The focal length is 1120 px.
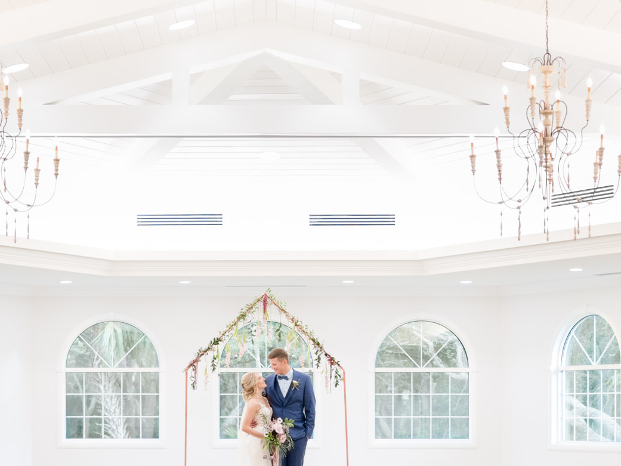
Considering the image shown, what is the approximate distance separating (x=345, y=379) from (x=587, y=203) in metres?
4.12

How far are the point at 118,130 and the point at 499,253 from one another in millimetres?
5036

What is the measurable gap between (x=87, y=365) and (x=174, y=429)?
5.22 feet

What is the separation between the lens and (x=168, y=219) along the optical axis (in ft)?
51.1

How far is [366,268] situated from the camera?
15.2m

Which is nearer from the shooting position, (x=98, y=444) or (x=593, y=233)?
(x=593, y=233)

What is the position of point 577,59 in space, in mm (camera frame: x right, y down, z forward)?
(2450, -1589, 10368)

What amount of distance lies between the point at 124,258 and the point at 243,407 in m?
3.13

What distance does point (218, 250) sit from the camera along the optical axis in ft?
49.8

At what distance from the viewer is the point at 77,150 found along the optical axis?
48.8 ft

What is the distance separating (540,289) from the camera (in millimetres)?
16234

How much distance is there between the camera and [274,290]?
54.1 ft

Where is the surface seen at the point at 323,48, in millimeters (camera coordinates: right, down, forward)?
(139, -2058, 12464)

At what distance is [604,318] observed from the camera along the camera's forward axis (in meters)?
15.6

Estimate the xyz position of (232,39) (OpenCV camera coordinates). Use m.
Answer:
(-0.87, -2.16, 12.49)

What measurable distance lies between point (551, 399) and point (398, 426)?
7.31 ft

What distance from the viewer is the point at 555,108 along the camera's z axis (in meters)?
8.00

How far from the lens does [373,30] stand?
39.8 feet

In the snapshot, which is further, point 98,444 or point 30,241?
point 98,444

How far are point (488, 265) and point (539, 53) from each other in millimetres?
4033

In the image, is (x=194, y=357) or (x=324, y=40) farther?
(x=194, y=357)
